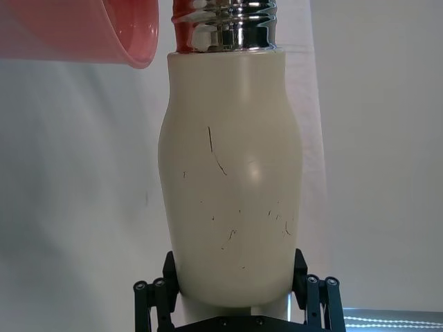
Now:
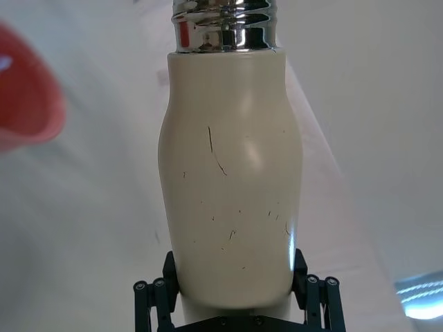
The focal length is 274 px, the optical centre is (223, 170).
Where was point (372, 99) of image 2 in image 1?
[375, 140]
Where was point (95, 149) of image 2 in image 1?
[122, 89]
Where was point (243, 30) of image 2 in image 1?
moved
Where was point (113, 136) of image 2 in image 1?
[138, 82]
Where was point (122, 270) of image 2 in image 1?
[112, 225]
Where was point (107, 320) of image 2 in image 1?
[89, 273]
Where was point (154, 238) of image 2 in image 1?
[143, 200]
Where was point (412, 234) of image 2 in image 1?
[362, 271]
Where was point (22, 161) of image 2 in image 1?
[58, 74]
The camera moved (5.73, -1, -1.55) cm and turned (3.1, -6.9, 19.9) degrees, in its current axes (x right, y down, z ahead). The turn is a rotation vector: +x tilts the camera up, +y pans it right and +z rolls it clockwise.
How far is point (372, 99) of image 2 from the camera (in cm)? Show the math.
Same point in image 1: (375, 140)
Lens distortion: small
Without the rotation = (375, 140) rotated by (-3.1, 6.9, -19.9) degrees = (400, 94)
Parallax in x = 400 − 372 = 28 px
Pixels from centre = 400 − 223 = 177 px
Depth = (focal length × move right − pixels from centre × move ahead) ÷ parallax = (274 × 5.73 − 177 × (-1.55)) ÷ 28 = (1570.02 − (-274.35)) ÷ 28 = 1844.37 ÷ 28 = 65.9 cm
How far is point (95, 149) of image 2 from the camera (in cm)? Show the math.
Same point in image 1: (122, 89)
Lens distortion: small
Without the rotation = (122, 89) rotated by (-3.1, 6.9, -19.9) degrees = (141, 139)
Parallax in x = 141 − 95 = 46 px
Pixels from centre = 141 − 223 = -82 px
Depth = (focal length × move right − pixels from centre × move ahead) ÷ parallax = (274 × 5.73 − (-82) × (-1.55)) ÷ 46 = (1570.02 − 127.1) ÷ 46 = 1442.92 ÷ 46 = 31.4 cm
